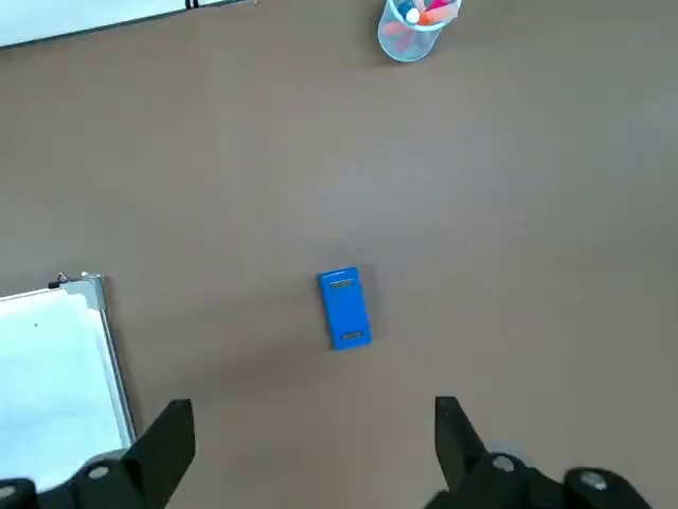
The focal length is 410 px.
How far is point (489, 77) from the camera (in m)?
0.58
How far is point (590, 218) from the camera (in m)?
0.59
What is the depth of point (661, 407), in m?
0.61
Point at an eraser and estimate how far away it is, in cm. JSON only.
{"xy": [345, 306], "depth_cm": 55.6}
